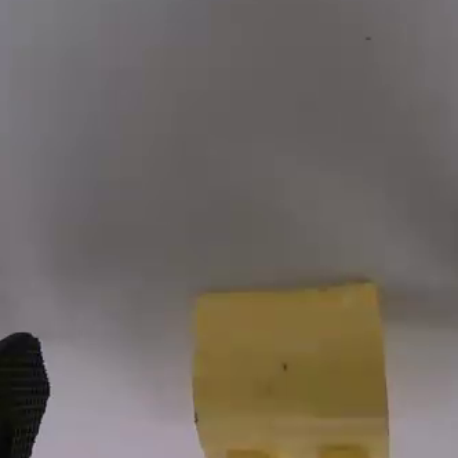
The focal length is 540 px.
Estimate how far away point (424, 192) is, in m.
0.083
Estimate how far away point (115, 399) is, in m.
0.115
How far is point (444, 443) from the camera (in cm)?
12.7
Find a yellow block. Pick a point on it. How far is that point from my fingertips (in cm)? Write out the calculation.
Where the fingertips would meet: at (302, 360), depth ≈ 9.5 cm
Yellow block: at (289, 369), depth ≈ 8.8 cm
Forward = object depth - fingertip depth = 8.8 - 9.5 = -0.7 cm
Right of the fingertips ≈ -0.2 cm
Down from the fingertips ≈ -0.1 cm
Total distance = √(forward² + right² + down²) = √((-0.7)² + (-0.2)² + (-0.1)²) = 0.7 cm
